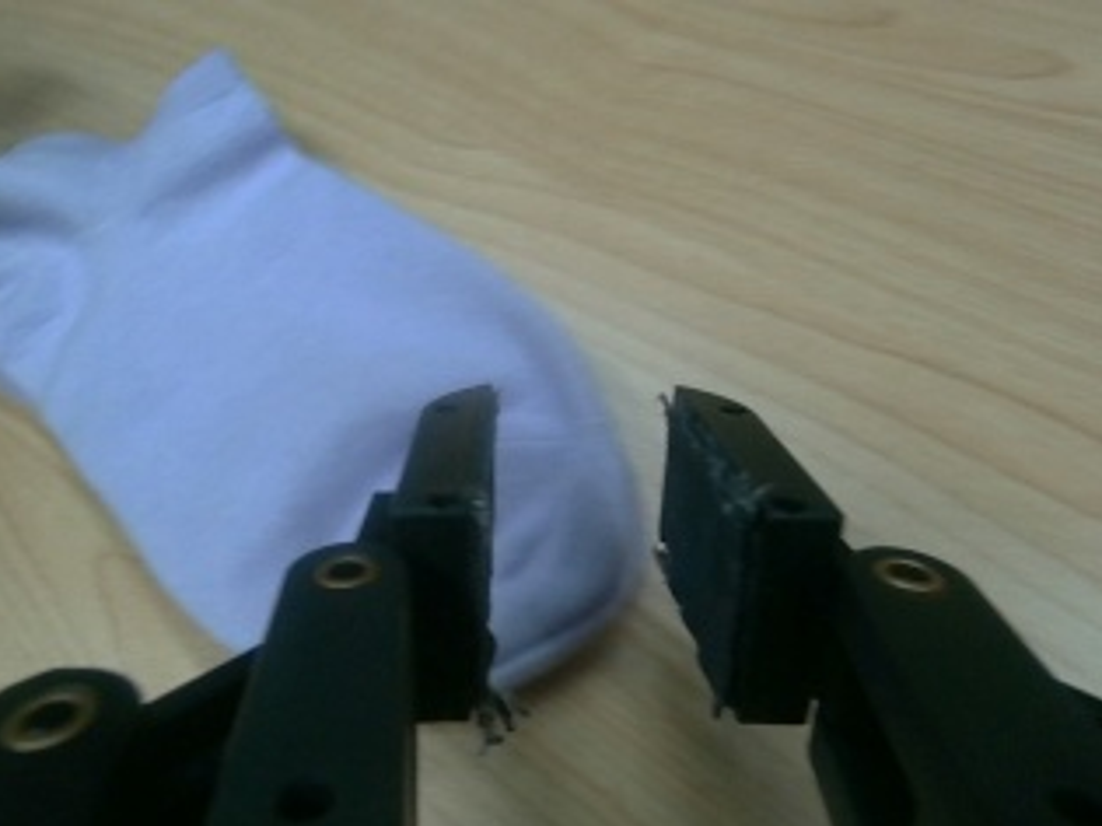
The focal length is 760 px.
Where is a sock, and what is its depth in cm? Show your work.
Pixel: (215, 309)
Edge pixels: (126, 529), (432, 231)
Size in pixels = √((432 − 126)² + (529 − 231)²) = 427 px
Real size ≈ 8.5 cm
Depth = focal length × real size / size in pixels = 760 × 8.5 / 427 = 15.1 cm
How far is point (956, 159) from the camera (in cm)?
17.2
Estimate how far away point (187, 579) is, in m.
0.125
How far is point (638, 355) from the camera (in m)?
0.157
